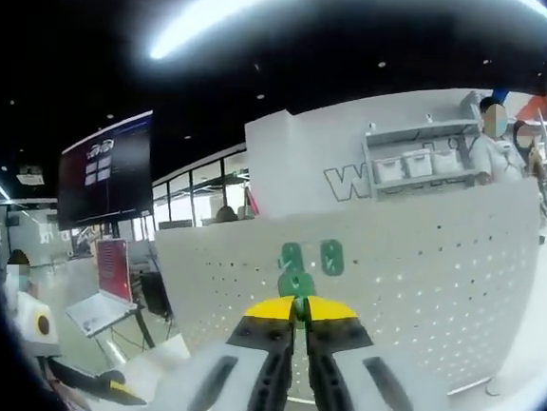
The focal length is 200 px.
- I want to know how far the board at (427, 283) is from the camera. Measure in feet.
- about 0.6 feet
- Estimate how far from the lens the surface at (286, 193) is. Measure in feet.
- about 9.1 feet
- Going by depth from the camera, is the surface at (179, 230) the nearer one relative to the surface at (169, 83)?
- yes
- Is the surface at (364, 202) less than 4 feet away from where the picture was taken?
- no
- What's the z-distance of the surface at (356, 132) from the camera? Measure in feet.
- about 7.9 feet
- What depth would a depth sensor at the camera report for the surface at (459, 156)? Measure in feet.
- about 5.8 feet
- How far away does the surface at (293, 177) sit from the point where this was shot? Measure in feet.
- about 8.9 feet
